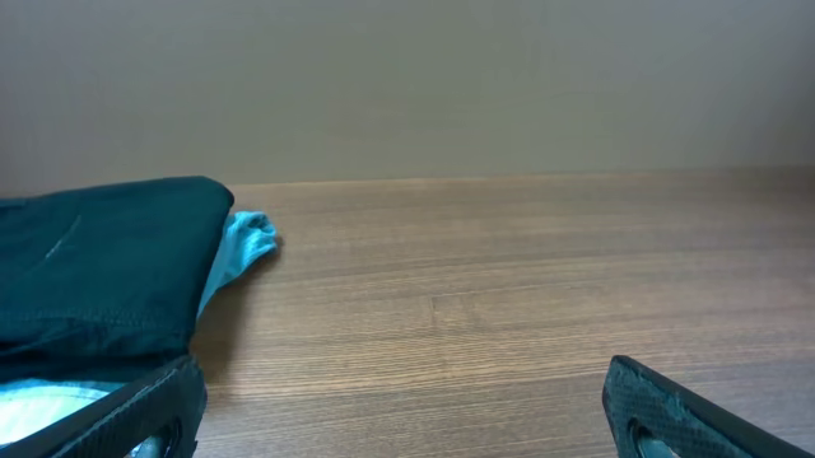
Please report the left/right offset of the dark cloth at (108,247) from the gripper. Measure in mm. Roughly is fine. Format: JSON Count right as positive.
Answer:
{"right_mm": -253}
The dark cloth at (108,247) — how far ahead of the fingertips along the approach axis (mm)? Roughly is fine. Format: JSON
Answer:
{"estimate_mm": 233}
